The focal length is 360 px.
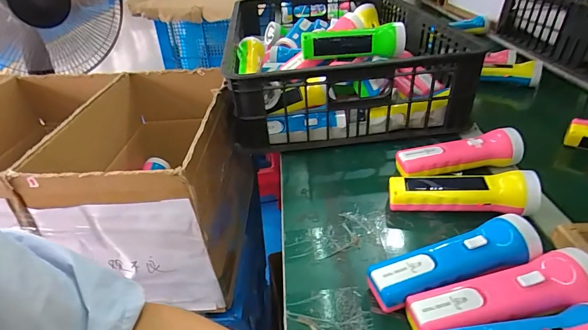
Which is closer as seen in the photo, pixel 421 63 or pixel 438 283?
pixel 438 283

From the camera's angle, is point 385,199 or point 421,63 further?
point 421,63

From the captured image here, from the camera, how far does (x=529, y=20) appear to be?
89.3 centimetres

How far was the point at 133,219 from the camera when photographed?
43.8 centimetres

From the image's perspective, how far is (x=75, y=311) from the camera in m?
0.231

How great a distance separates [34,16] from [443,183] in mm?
899

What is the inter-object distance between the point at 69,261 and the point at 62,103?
599mm

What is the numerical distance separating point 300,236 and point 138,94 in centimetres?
49.3

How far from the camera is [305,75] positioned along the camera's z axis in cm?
50.4

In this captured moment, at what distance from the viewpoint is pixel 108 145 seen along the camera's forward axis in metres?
0.663

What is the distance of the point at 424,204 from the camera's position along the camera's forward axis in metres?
0.429

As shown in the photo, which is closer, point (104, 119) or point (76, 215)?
point (76, 215)

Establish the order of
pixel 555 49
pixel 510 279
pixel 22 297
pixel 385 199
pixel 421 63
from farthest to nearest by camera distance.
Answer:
pixel 555 49, pixel 421 63, pixel 385 199, pixel 510 279, pixel 22 297

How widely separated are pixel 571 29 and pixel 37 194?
1021mm

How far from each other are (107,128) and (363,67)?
0.477 meters

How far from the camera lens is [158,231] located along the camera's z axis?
0.446 metres

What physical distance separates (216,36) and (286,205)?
4.059ft

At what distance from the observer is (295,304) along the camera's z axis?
0.352 metres

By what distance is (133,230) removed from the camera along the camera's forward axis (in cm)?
44.9

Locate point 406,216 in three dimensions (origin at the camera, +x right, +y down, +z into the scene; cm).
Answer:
(13.8, 6.4, 43.9)

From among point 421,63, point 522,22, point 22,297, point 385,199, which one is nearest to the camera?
point 22,297

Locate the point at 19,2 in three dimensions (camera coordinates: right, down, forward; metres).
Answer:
(-0.590, -0.351, 0.768)

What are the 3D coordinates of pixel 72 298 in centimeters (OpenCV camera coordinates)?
(-14.5, 8.7, 23.3)
